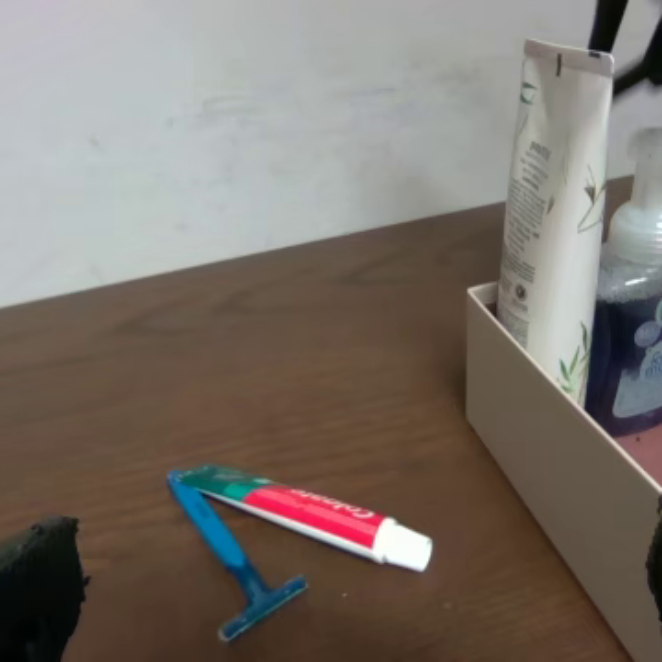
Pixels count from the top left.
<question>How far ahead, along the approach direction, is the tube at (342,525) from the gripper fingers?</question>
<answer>The forward distance from the fingertips along the tool axis to the tube at (342,525) is 5.8 in.</answer>
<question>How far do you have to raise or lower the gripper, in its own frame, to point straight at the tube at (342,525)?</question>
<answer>The TCP, moving up or down in the gripper's own frame to center on the tube at (342,525), needs to go 5.5 in down.</answer>
